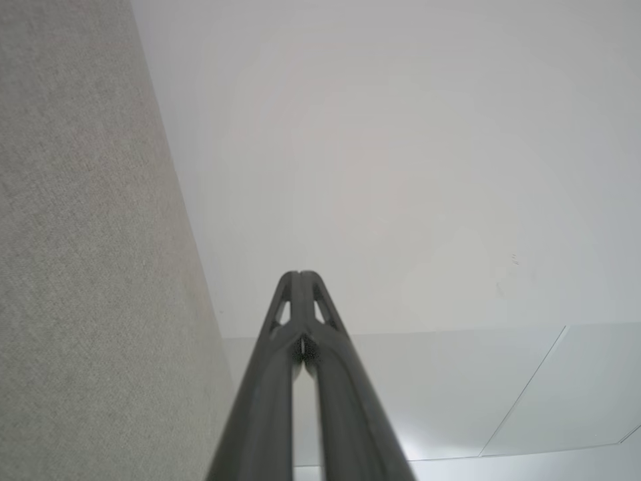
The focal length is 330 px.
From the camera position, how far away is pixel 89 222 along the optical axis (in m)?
0.207

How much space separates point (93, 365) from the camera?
0.679ft

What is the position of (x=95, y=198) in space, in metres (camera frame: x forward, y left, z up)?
(0.213, 0.156, 0.029)

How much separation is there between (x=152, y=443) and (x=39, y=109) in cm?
27.7

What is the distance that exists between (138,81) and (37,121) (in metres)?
0.150

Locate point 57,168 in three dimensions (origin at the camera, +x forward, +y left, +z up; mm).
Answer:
(179, 156, 43)

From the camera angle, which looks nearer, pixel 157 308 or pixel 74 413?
pixel 74 413

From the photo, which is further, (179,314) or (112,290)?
(179,314)

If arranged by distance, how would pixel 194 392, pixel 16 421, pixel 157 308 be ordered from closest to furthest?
pixel 16 421
pixel 157 308
pixel 194 392

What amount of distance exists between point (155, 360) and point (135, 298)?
0.070m

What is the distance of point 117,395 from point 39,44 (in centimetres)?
23.6

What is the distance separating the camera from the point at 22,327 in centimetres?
15.4

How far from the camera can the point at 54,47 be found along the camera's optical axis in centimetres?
17.8

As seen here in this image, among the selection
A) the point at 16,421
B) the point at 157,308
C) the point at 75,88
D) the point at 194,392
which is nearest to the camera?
the point at 16,421

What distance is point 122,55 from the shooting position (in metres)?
0.262

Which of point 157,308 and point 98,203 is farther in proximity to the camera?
point 157,308

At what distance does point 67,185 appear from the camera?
0.613 ft

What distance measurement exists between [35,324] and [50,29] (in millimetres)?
174

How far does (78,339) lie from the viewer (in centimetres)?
19.3

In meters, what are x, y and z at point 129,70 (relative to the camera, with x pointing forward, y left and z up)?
(0.271, 0.171, 0.152)

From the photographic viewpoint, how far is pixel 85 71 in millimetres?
208

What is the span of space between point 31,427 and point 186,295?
221mm

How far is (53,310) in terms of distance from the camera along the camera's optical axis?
174 mm
